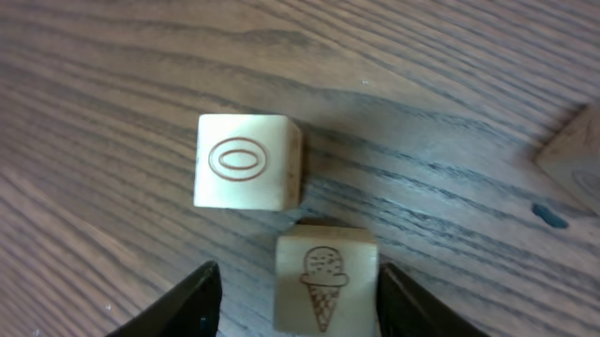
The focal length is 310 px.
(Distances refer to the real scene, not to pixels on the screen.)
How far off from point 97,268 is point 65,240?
21mm

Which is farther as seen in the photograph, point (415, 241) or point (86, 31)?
point (86, 31)

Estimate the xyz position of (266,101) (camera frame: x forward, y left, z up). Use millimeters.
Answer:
(128, 13, 28)

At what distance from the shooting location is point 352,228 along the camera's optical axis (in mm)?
117

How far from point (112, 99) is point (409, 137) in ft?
0.434

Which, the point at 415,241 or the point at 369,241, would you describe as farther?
the point at 415,241

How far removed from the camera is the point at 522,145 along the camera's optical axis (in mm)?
111

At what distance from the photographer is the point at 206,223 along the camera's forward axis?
128 millimetres

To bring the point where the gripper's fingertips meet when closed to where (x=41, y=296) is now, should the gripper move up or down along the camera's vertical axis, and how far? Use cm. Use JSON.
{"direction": "down", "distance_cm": 2.4}

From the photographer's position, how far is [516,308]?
10.8 cm

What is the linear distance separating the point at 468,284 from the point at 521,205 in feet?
0.114

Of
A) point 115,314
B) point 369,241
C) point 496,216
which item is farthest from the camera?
point 115,314

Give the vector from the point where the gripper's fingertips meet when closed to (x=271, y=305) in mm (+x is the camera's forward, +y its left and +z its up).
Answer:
(27, 10, -21)

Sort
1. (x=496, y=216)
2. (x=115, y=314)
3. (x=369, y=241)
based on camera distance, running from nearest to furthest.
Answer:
(x=369, y=241), (x=496, y=216), (x=115, y=314)

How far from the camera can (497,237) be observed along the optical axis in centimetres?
11.0

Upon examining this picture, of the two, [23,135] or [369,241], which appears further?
[23,135]

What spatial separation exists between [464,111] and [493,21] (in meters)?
0.037

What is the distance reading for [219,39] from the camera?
133 millimetres

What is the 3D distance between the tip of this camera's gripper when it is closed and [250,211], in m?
0.040

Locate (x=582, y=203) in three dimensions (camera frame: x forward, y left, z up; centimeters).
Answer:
(10.7, -10.1, -1.3)

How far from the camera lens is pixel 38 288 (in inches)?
5.45

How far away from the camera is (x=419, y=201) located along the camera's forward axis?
0.378 feet

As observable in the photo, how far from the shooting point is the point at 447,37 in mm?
118

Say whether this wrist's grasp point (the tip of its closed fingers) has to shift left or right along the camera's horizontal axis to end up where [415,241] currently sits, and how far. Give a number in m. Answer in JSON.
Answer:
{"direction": "right", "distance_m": 0.045}

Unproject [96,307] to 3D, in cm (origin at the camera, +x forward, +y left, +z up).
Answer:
(13.3, 8.9, -6.2)

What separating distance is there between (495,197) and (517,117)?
0.101 feet

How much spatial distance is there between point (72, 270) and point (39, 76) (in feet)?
0.310
